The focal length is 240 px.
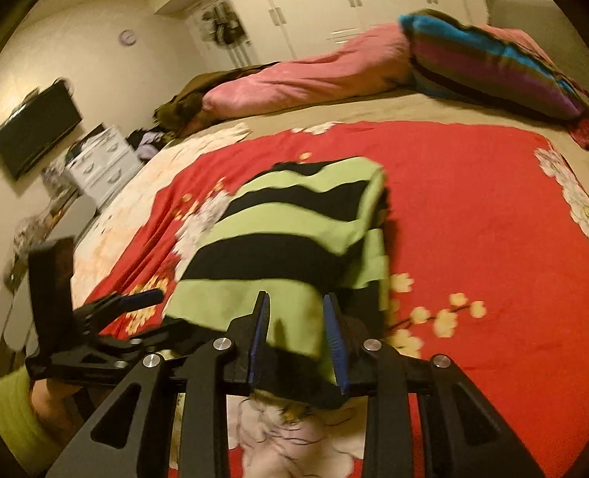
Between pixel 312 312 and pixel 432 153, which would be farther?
pixel 432 153

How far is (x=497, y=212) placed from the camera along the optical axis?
0.642ft

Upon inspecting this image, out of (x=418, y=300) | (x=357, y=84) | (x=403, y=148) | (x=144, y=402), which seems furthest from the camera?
(x=357, y=84)

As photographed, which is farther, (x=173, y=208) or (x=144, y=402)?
(x=173, y=208)

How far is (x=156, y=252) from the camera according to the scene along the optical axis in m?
0.374

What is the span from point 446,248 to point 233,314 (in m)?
0.208

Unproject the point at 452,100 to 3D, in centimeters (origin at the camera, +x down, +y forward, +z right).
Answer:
(-38.6, 45.6, 43.6)

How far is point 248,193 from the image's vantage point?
26.9cm

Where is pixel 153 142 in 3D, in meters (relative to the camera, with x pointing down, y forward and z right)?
(-0.807, 1.583, -1.174)

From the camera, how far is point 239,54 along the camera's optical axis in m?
2.420

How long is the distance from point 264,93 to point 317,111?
0.794 feet

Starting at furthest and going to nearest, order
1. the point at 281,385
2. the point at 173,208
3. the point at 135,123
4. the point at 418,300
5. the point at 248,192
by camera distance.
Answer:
1. the point at 135,123
2. the point at 173,208
3. the point at 248,192
4. the point at 418,300
5. the point at 281,385

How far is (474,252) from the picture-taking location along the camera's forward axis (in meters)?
0.181

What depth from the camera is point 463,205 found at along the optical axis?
22.1cm

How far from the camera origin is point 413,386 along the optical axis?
6.2 centimetres

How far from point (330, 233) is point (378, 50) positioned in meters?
0.683

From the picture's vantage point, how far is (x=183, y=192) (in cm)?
47.4

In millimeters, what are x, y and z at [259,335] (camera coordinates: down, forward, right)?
(39, 89, -14)

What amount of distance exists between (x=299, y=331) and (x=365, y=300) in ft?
0.177

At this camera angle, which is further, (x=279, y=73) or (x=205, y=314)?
(x=279, y=73)

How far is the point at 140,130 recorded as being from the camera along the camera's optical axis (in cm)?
157.5

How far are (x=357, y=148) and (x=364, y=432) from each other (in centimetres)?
38.6

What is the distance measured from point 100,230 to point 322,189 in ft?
2.645
